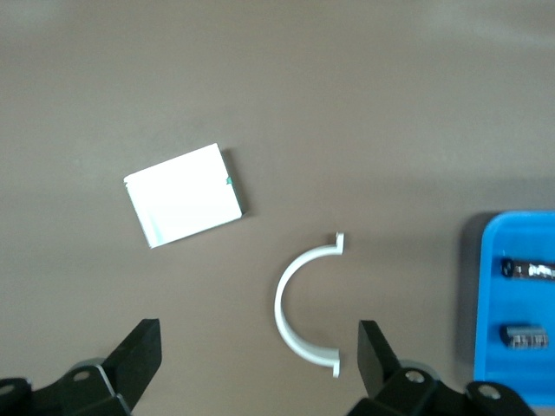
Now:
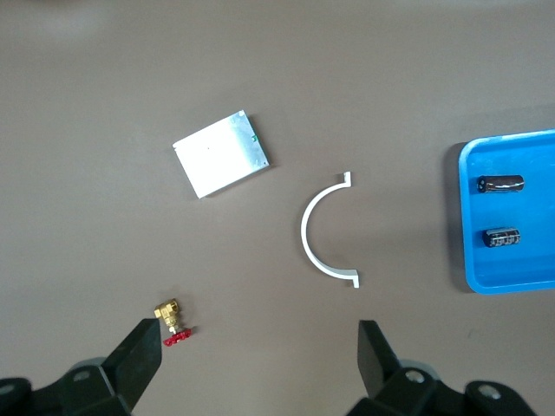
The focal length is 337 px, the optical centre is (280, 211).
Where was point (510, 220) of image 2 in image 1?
[537, 316]
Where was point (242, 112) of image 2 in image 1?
[215, 146]
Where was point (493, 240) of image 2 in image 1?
[514, 342]
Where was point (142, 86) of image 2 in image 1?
[98, 97]
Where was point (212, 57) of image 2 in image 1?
[188, 71]
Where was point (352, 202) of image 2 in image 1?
[343, 270]
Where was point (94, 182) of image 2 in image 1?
[29, 208]
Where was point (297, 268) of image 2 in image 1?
[267, 340]
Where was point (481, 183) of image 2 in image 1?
[507, 266]
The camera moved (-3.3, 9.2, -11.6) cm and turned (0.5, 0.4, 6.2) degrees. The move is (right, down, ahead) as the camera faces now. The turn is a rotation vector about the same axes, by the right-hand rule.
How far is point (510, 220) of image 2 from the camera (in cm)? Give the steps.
Same point in image 1: (537, 316)
Lens distortion: small
Corrected for the turn = (537, 316) rotated by (-0.5, -0.4, -6.2) degrees = (544, 290)
Disparity in y = 290 − 220 = 70 px
Pixels from centre = 290 − 211 = 79 px
Depth = (focal length × move down − pixels from centre × move ahead) ÷ disparity = (337 × 9.2 − 79 × (-11.6)) ÷ 70 = (3100.4 − (-916.4)) ÷ 70 = 4016.8 ÷ 70 = 57.4 cm
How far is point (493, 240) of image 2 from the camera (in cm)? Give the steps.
Same point in image 1: (514, 342)
Lens distortion: small
Corrected for the turn = (514, 342) rotated by (-0.5, -0.4, -6.2) degrees = (524, 319)
Disparity in y = 319 − 240 = 79 px
Pixels from centre = 319 − 211 = 108 px
Depth = (focal length × move down − pixels from centre × move ahead) ÷ disparity = (337 × 9.2 − 108 × (-11.6)) ÷ 79 = (3100.4 − (-1252.8)) ÷ 79 = 4353.2 ÷ 79 = 55.1 cm
